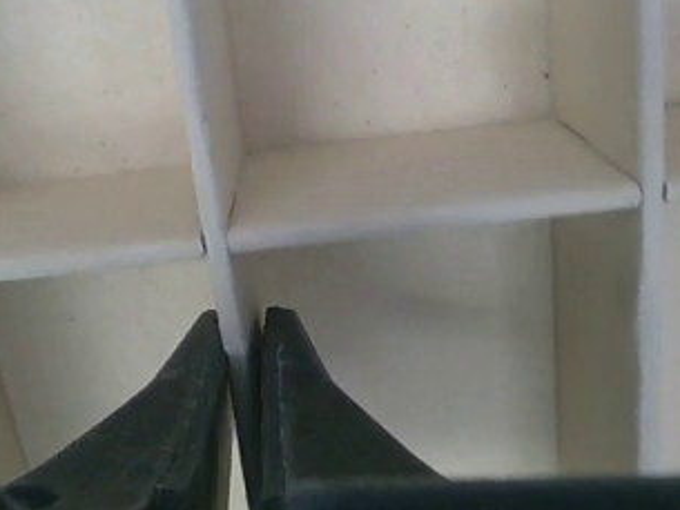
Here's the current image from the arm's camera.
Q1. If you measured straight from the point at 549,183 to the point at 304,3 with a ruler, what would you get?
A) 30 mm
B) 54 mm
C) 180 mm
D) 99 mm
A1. B)

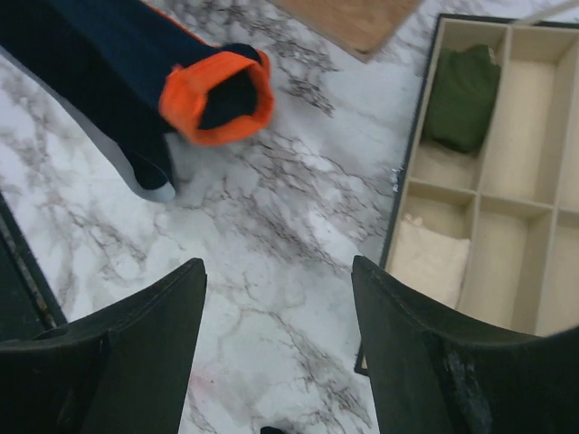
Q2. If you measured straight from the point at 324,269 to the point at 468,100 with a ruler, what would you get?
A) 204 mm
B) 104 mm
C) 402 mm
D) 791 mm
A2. A)

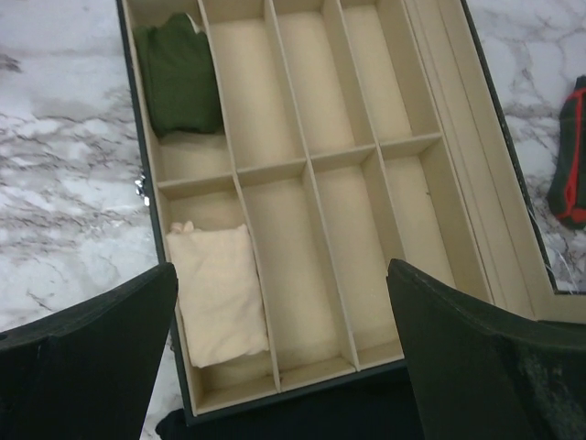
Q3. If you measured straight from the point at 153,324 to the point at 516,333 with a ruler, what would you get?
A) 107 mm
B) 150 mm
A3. A)

